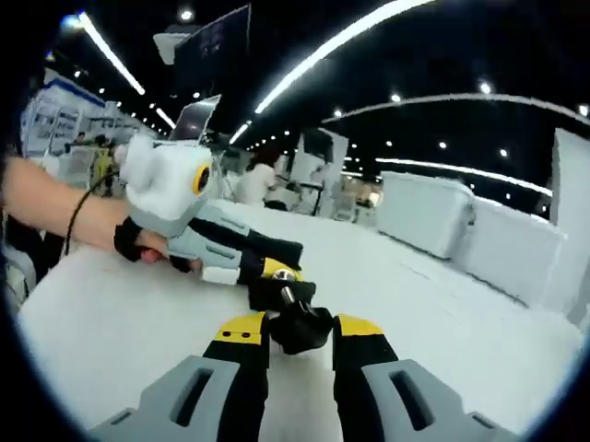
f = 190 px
Find the depth of the surface at [265, 80].
about 2.8 m
If I'm looking through this camera, how far away is the surface at [359, 241]?
about 0.6 m
Give me the range from the camera to the surface at [424, 92].
about 2.1 m
